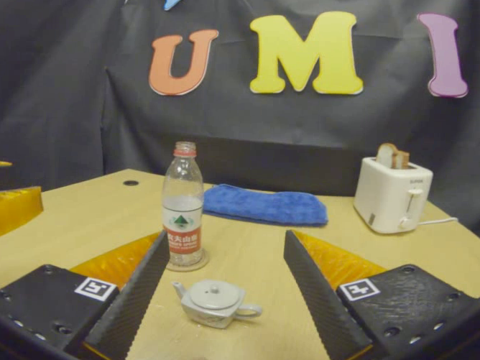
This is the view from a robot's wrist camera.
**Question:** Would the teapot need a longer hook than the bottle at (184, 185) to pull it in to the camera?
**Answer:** No.

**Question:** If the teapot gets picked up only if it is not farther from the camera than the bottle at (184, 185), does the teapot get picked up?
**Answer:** Yes.

